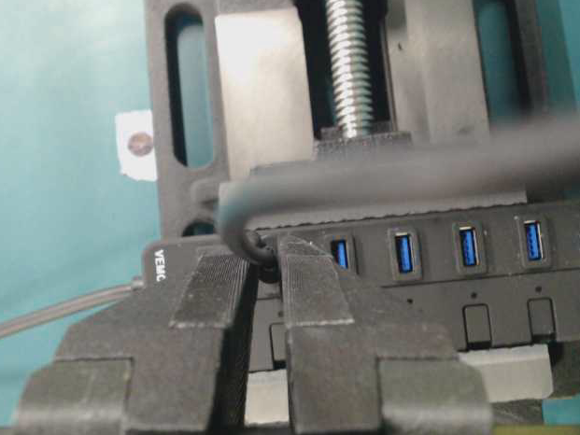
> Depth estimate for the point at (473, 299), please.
~0.19 m
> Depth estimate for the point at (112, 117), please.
~0.26 m
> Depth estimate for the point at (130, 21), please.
~0.26 m
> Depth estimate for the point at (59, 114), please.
~0.26 m
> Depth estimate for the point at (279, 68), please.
~0.23 m
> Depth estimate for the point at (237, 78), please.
~0.23 m
